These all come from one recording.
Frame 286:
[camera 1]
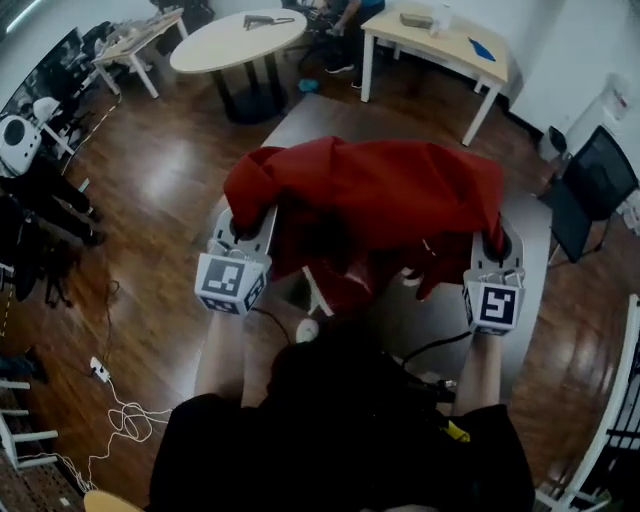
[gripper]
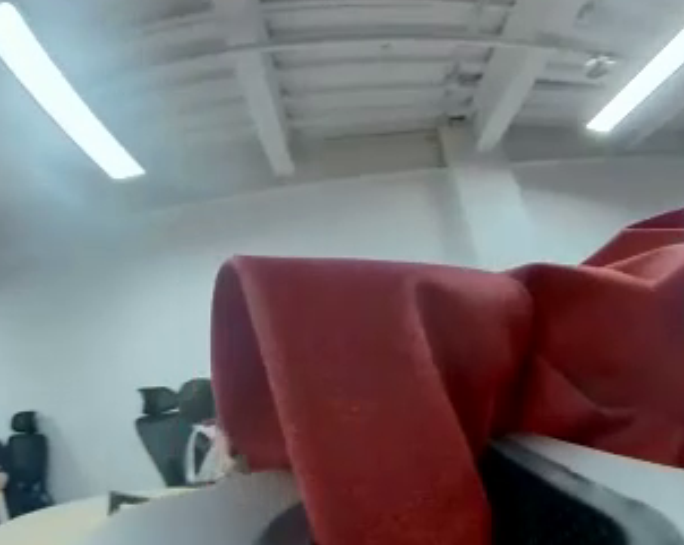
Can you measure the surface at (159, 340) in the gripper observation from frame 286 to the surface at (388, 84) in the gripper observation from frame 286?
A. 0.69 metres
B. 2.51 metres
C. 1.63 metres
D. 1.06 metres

B.

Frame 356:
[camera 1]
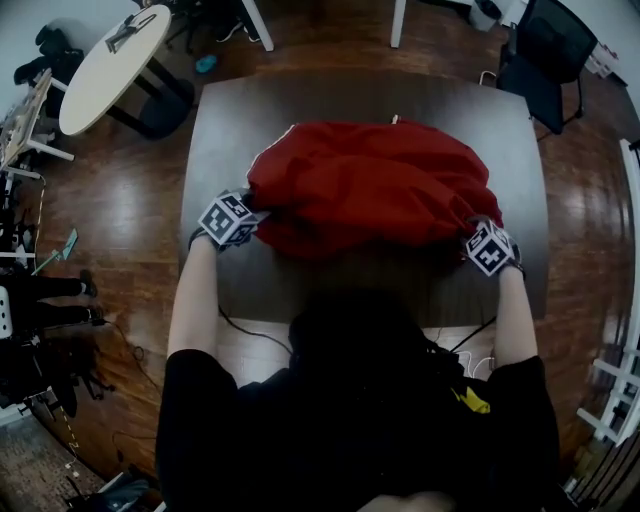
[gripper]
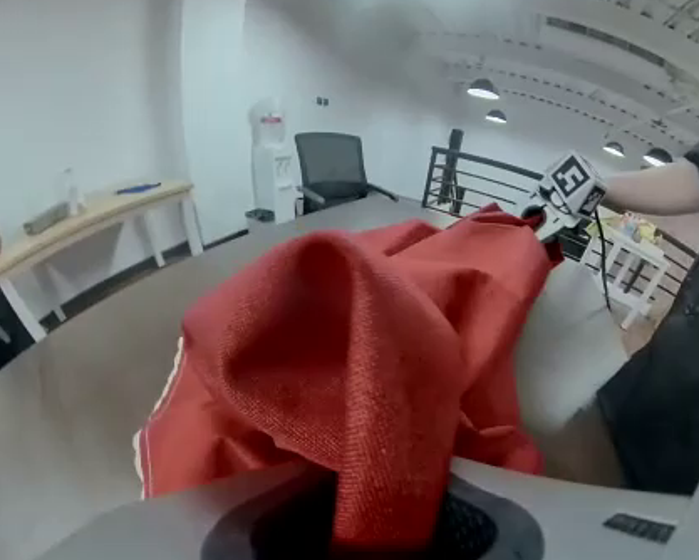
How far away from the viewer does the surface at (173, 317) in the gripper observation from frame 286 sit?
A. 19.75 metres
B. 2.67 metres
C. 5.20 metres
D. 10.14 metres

B.

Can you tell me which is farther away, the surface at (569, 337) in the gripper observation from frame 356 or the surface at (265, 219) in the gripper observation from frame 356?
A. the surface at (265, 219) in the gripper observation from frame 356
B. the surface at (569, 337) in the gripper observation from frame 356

A.

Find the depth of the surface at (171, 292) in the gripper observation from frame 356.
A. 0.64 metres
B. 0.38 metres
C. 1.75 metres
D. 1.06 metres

B.

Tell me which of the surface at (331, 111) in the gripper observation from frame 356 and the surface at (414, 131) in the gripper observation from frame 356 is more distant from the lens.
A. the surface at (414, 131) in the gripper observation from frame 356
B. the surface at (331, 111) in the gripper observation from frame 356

A.

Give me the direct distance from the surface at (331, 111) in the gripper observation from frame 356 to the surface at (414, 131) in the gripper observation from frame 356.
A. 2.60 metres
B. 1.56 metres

A.

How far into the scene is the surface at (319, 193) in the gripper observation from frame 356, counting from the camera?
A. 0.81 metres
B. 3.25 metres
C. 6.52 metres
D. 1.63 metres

D.

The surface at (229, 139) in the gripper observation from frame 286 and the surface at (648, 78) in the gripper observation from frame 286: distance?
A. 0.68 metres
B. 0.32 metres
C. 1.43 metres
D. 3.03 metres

D.

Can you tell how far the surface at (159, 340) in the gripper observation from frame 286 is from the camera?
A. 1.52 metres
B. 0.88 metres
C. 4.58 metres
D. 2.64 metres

D.

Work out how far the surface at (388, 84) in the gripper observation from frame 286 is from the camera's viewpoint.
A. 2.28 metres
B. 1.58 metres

A.

